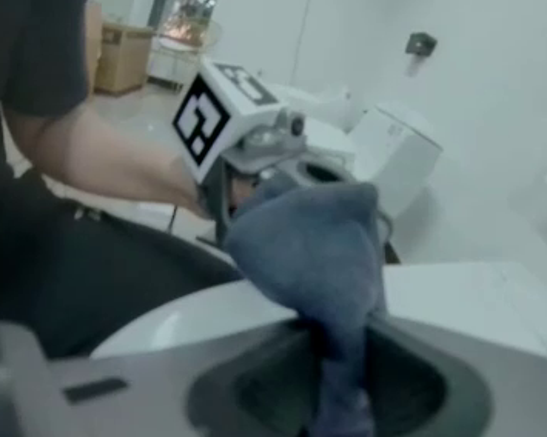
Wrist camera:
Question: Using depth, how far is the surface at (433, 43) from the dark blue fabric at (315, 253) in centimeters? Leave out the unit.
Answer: 150.5

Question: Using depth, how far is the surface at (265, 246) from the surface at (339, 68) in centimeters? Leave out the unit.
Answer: 231.3

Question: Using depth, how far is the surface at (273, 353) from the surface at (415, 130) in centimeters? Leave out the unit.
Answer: 75.0

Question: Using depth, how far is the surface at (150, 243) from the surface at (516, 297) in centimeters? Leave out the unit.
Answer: 54.1

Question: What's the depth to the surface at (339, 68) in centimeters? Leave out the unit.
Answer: 185.4

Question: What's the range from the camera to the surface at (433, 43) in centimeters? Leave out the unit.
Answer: 88.0

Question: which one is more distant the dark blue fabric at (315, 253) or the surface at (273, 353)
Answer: dark blue fabric at (315, 253)

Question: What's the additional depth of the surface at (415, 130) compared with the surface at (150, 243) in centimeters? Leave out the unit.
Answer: 31.2

